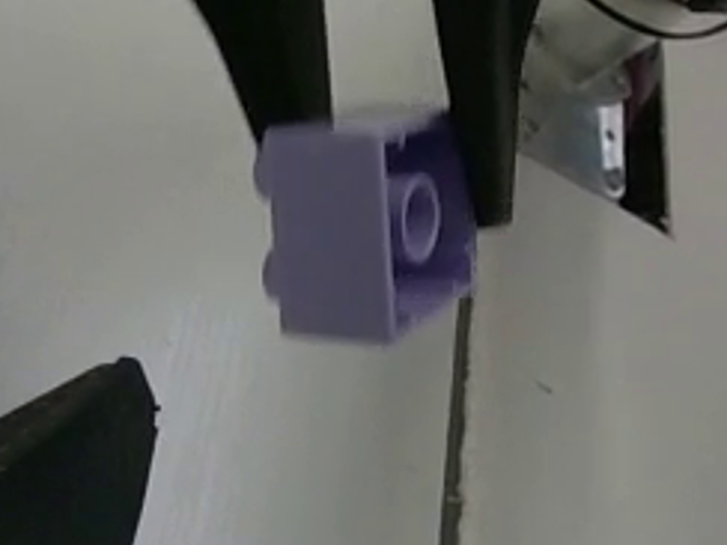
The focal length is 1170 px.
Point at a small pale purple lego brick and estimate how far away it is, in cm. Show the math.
Position in the image: (370, 248)
Edges: (360, 117), (374, 340)
Size in pixels = sqrt((374 - 360)**2 + (340 - 117)**2) = 223 px
True size ~ 3.2 cm
Depth = focal length * true size / size in pixels = 1170 * 3.2 / 223 = 16.8 cm
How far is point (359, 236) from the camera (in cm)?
16.9
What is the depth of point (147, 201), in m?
0.430
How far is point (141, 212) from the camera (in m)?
0.426
